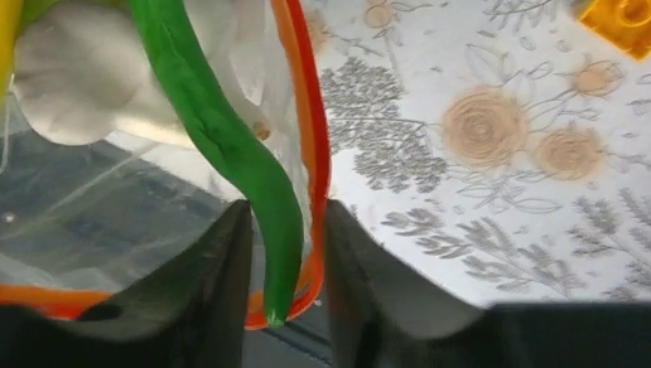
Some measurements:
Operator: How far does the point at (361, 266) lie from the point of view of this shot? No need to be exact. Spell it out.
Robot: Ninety-six millimetres.
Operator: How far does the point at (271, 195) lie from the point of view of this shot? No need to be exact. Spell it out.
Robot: One hundred forty-four millimetres.
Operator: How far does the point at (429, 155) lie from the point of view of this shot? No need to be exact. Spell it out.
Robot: Two hundred ninety-one millimetres.
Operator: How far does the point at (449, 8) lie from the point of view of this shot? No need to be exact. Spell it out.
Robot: Two hundred fifty-seven millimetres.
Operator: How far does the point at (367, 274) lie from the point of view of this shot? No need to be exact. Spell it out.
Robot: Ninety-three millimetres.
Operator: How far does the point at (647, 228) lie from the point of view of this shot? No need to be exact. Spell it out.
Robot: Two hundred seventy-nine millimetres.
